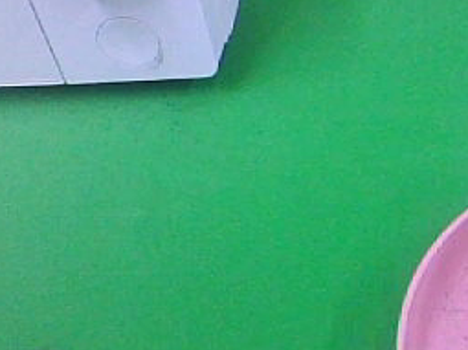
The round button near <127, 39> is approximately 4 cm in width.
